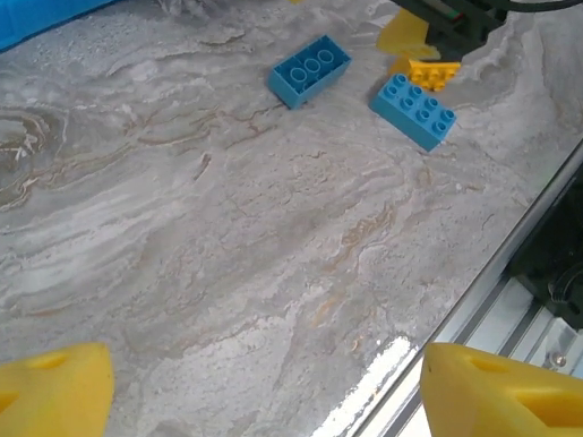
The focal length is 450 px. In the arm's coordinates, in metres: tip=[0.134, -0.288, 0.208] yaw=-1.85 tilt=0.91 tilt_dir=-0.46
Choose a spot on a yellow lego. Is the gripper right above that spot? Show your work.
Yellow lego: at (431, 76)
Where the gripper would land: (197, 395)
Gap right in the picture ≈ 0.178 m
Gap up in the picture ≈ 0.243 m
Picture right, in the arm's axes = (cos(yaw), sin(yaw)) = (cos(-1.85), sin(-1.85)) = (-0.276, -0.961)
Picture up, in the arm's axes = (-sin(yaw), cos(yaw)) = (0.961, -0.276)
Move = gap right * picture right + gap up * picture up = 0.178 * (-0.276, -0.961) + 0.243 * (0.961, -0.276) = (0.184, -0.238) m
Goal = tip + move = (0.134, -0.288) + (0.184, -0.238) = (0.318, -0.526) m
Distance to move = sqrt(0.184^2 + (-0.238)^2) = 0.301 m
Lined up (within 0.02 m)? 0.301 >= 0.02, so no
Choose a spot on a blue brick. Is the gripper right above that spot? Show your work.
Blue brick: at (316, 67)
Where the gripper would land: (197, 395)
Gap right in the picture ≈ 0.078 m
Gap up in the picture ≈ 0.239 m
Picture right, in the arm's axes = (cos(yaw), sin(yaw)) = (cos(-1.85), sin(-1.85)) = (-0.276, -0.961)
Picture up, in the arm's axes = (-sin(yaw), cos(yaw)) = (0.961, -0.276)
Move = gap right * picture right + gap up * picture up = 0.078 * (-0.276, -0.961) + 0.239 * (0.961, -0.276) = (0.208, -0.141) m
Goal = tip + move = (0.134, -0.288) + (0.208, -0.141) = (0.342, -0.429) m
Distance to move = sqrt(0.208^2 + (-0.141)^2) = 0.251 m
Lined up (within 0.02 m)? 0.251 >= 0.02, so no
